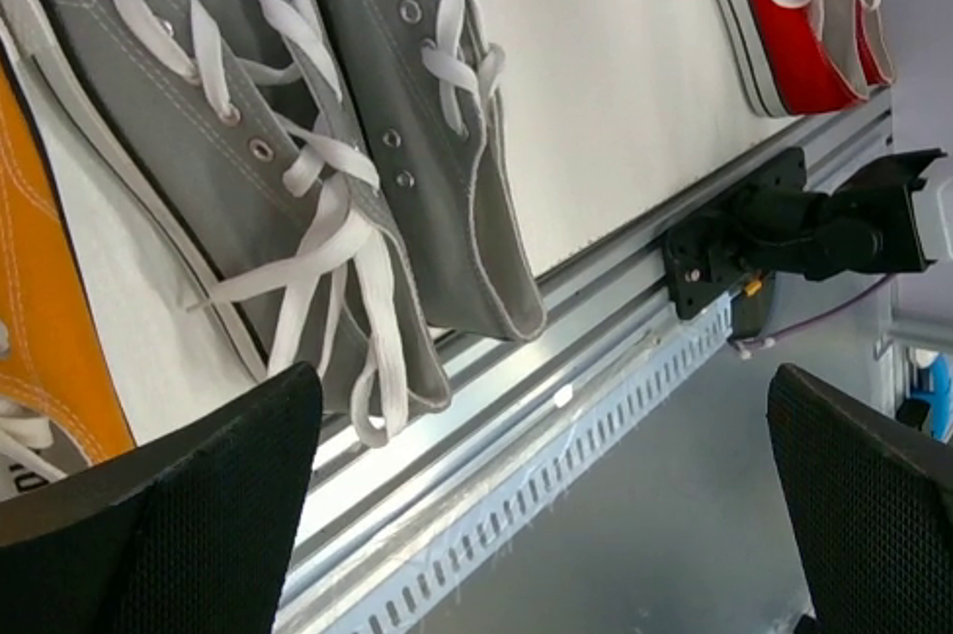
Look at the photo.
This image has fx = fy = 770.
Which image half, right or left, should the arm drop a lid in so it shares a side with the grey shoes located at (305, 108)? Left
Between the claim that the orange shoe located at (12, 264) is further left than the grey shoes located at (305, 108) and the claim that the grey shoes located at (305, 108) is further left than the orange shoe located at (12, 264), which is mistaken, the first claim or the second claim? The second claim
